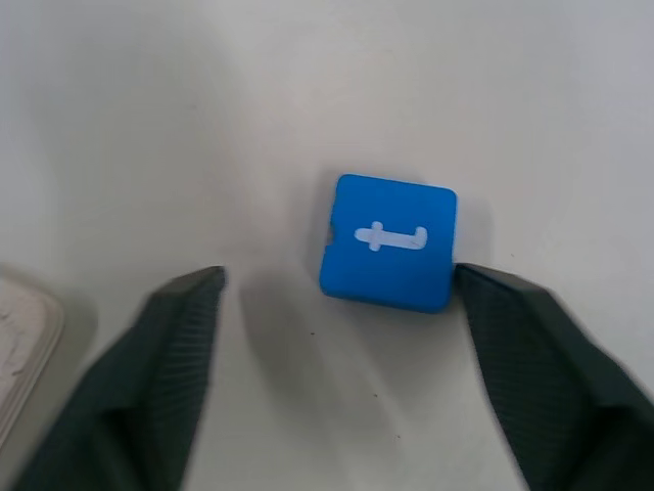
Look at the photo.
> Measure the width of the blue letter block from the image. Tell me briefly.
For the blue letter block, the width is 1.2 inches.
> Tell me how far into the scene the wooden tray sits, measured from the camera. Tell me briefly.
The camera sees the wooden tray at a depth of 4.0 inches.
